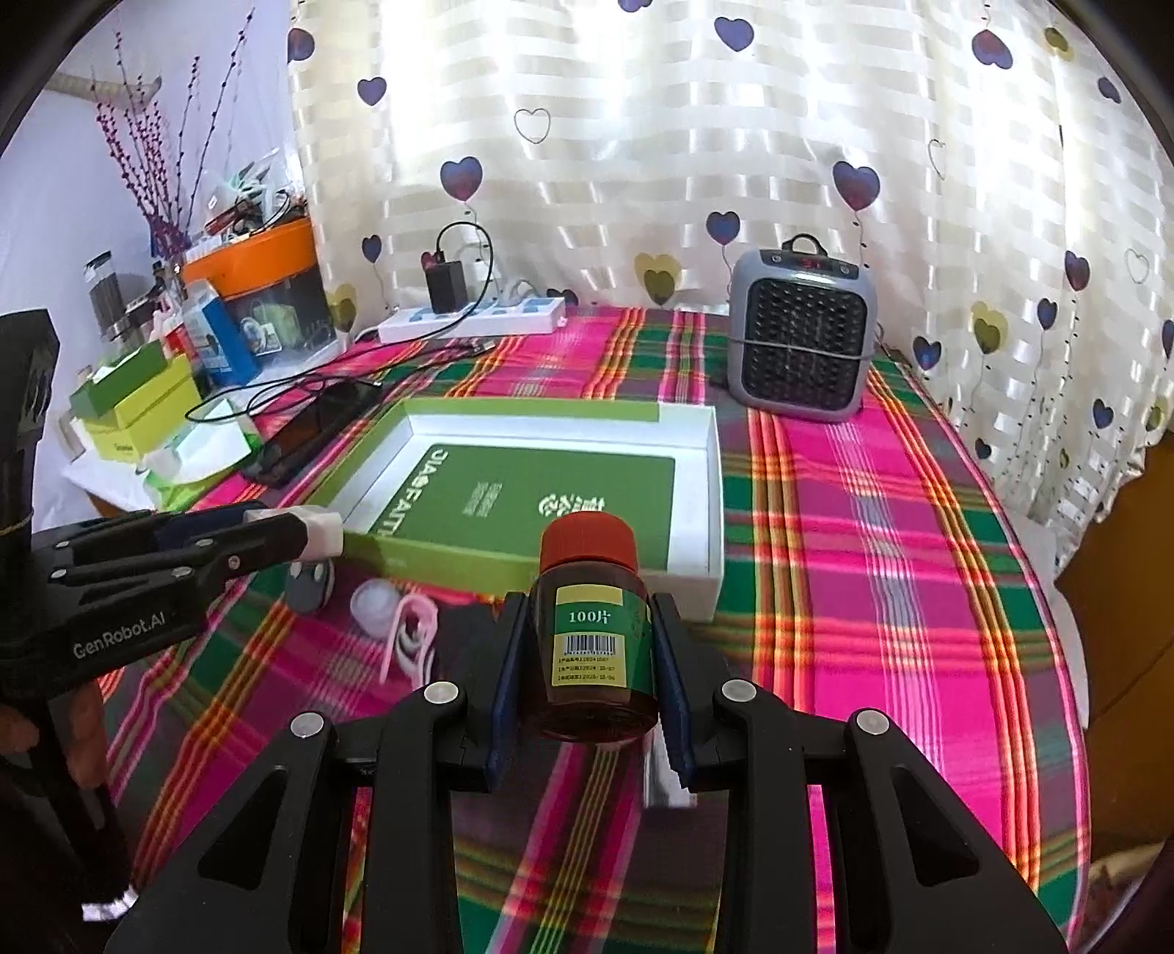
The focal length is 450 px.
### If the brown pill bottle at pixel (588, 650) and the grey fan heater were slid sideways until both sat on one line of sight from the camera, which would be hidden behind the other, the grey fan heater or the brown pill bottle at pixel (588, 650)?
the grey fan heater

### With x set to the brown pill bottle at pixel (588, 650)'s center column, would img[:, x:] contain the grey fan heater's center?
yes

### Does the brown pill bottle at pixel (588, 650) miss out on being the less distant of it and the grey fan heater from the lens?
no

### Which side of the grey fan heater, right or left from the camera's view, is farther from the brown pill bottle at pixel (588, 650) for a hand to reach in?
right

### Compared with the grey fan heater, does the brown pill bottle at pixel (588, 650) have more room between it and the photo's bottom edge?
no

